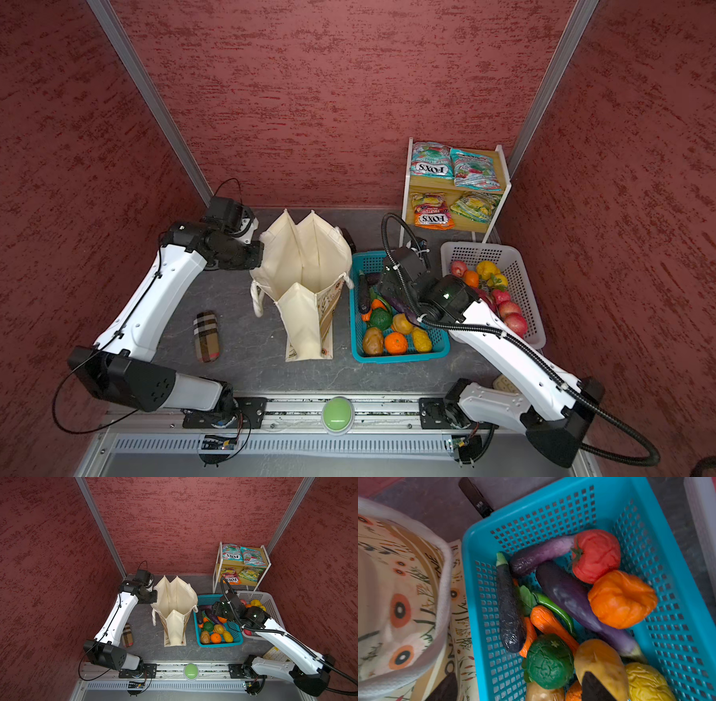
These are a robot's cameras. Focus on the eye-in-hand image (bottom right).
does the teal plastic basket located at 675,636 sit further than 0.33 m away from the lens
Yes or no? No
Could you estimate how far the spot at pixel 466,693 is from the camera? 33.5 cm
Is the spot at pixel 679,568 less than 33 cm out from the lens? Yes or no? Yes
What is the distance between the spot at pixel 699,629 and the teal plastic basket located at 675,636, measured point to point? 3.9 cm
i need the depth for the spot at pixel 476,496 37.3 cm
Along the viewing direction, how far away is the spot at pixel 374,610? 13.9 cm
